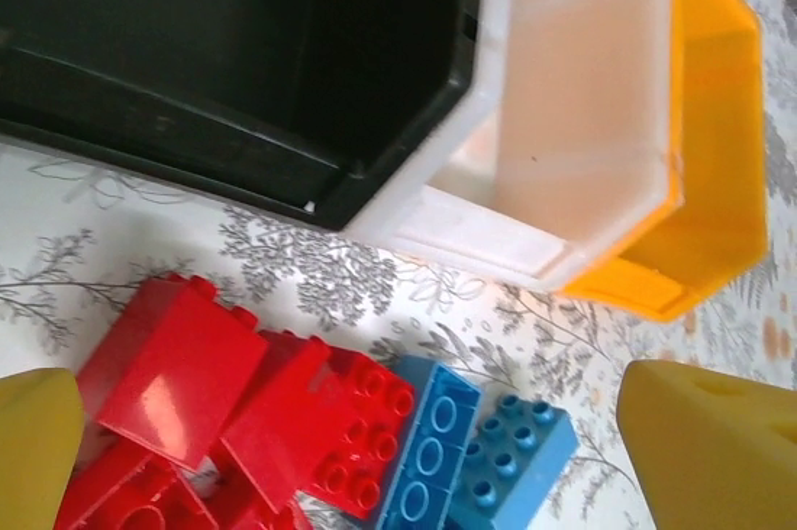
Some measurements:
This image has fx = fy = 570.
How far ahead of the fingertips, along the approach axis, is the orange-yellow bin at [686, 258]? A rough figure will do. 194 mm
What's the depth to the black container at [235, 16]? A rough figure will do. 199 mm
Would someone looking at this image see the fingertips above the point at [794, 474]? yes
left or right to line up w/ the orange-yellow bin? right
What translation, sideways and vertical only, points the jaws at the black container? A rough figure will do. left by 39 mm / up by 38 mm
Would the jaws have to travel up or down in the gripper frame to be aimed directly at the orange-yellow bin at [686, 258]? down
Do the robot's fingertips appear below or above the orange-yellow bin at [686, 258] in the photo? below
